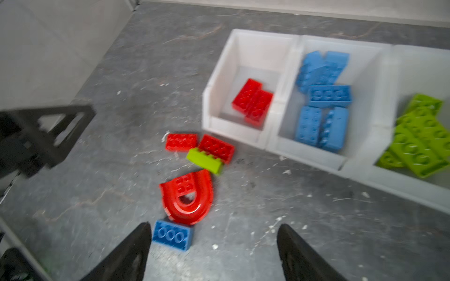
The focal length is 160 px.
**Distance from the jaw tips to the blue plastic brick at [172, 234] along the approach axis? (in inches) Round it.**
4 inches

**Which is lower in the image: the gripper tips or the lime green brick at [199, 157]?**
the gripper tips

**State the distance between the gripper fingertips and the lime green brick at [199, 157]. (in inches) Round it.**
8 inches

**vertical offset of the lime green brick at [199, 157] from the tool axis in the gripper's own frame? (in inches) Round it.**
3 inches down

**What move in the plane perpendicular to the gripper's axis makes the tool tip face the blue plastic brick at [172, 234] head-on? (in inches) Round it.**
3 inches to the left, 6 inches down

